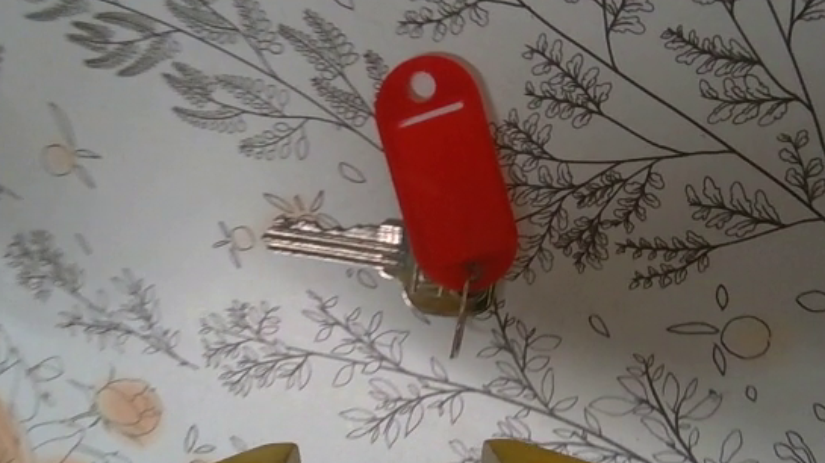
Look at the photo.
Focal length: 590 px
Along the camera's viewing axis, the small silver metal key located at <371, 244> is 130 millimetres out.
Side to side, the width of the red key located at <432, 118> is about 21 millimetres.
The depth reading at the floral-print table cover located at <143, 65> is 136 millimetres.
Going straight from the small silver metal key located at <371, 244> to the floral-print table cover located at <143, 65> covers 67 millimetres.
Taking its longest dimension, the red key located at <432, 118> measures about 49 millimetres.
